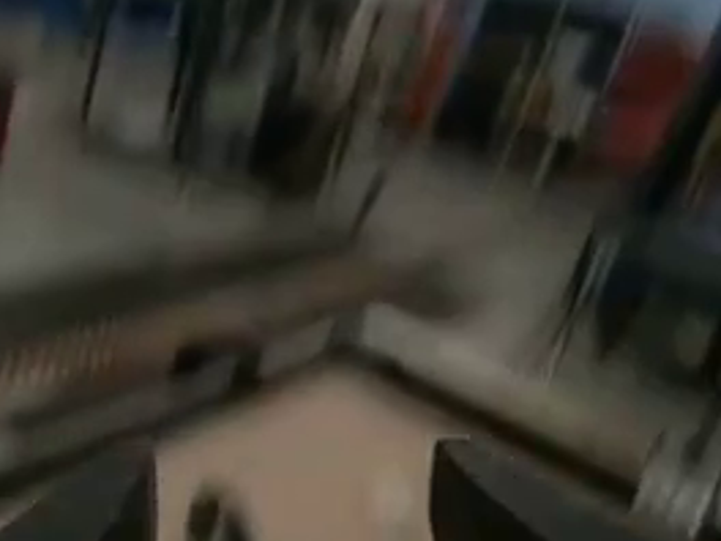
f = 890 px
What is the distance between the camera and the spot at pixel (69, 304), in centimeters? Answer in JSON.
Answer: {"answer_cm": 254.0}
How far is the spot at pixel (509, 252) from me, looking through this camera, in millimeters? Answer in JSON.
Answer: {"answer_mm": 4266}
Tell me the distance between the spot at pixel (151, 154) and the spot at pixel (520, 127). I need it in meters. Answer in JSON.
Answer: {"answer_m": 1.768}
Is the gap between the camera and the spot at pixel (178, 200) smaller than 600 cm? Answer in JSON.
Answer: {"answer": true}
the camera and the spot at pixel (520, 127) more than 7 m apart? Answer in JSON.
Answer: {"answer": false}
